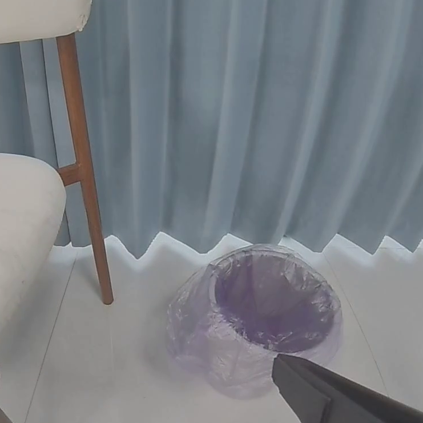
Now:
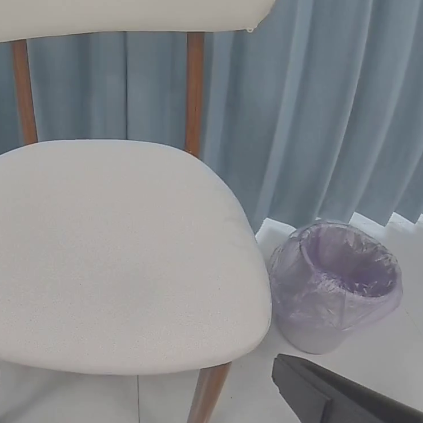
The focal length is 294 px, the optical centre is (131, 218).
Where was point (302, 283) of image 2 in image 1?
[196, 323]
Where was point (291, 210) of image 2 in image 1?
[253, 228]
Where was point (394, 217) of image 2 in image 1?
[387, 242]
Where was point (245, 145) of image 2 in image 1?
[190, 155]
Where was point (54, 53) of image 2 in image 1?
out of view
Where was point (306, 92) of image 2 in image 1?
[264, 95]
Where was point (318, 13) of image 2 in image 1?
[275, 3]
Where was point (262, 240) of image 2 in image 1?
[219, 259]
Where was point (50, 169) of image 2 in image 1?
out of view
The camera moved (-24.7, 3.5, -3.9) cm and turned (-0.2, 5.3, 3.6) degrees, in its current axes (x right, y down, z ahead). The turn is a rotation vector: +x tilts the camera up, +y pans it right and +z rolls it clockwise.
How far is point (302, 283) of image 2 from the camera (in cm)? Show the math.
In image 1: (196, 323)
Lens distortion: too large to triangulate
Depth ≈ 49.9 cm
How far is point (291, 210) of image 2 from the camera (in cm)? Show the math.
In image 1: (253, 228)
Lens distortion: too large to triangulate
Depth ≈ 91.1 cm
